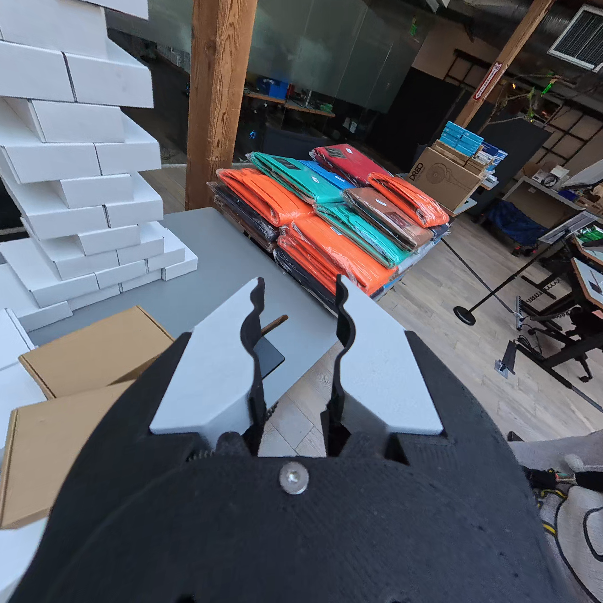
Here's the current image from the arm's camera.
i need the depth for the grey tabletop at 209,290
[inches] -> 30.2 inches
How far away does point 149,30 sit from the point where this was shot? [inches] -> 72.9 inches
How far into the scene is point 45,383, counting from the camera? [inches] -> 12.4 inches
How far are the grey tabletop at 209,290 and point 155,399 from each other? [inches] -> 29.1 inches
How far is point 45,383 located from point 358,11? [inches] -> 179.3 inches
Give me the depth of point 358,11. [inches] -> 118.0 inches
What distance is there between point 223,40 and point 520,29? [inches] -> 196.7 inches
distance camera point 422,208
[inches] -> 40.1 inches
